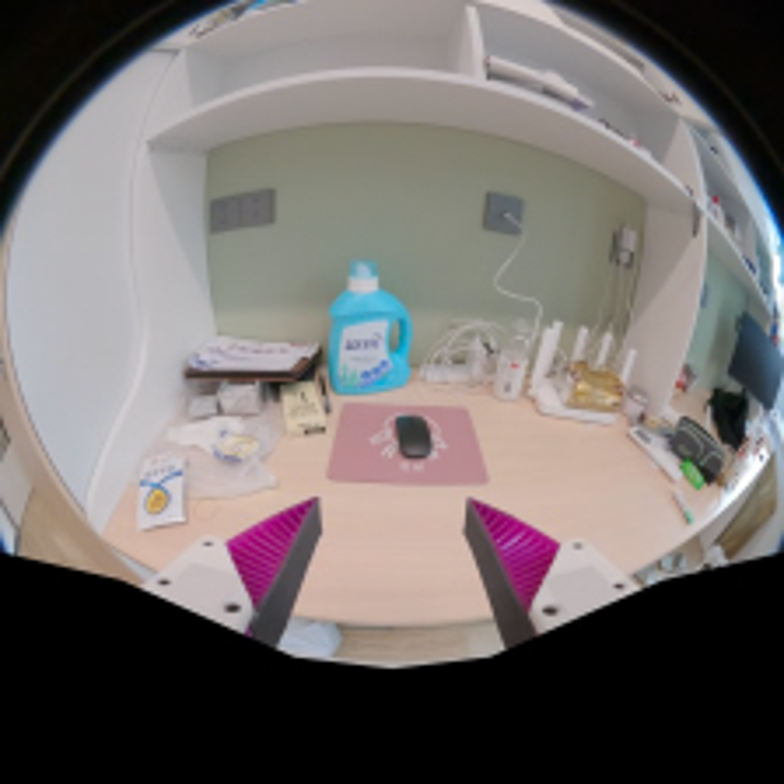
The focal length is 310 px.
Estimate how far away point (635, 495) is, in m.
0.414
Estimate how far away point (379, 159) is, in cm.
51.1
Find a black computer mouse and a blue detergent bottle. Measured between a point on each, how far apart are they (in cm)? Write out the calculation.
Black computer mouse: at (414, 442), depth ≈ 52.0 cm
Blue detergent bottle: at (362, 362), depth ≈ 62.1 cm
Offset across the image ≈ 17.8 cm
Depth offset = 62.1 - 52.0 = 10.1 cm
Distance = sqrt(offset across the image^2 + depth offset^2) = sqrt(17.8^2 + 10.1^2) = 20.5 cm
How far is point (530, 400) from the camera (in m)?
0.680
